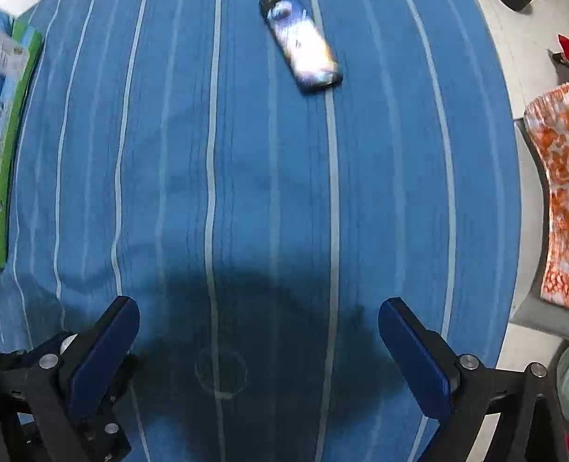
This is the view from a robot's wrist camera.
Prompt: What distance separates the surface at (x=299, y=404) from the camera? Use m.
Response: The camera is 0.155 m from the surface at (x=299, y=404).

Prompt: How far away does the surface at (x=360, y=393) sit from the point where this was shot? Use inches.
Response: Depth: 6.0 in.

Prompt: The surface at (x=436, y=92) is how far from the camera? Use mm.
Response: 139 mm from the camera.

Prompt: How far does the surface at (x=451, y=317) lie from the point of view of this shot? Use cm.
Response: Close to 14.1 cm.

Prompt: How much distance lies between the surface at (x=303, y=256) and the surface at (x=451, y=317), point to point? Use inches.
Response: roughly 3.8 in

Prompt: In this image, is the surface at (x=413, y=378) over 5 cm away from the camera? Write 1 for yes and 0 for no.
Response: 1

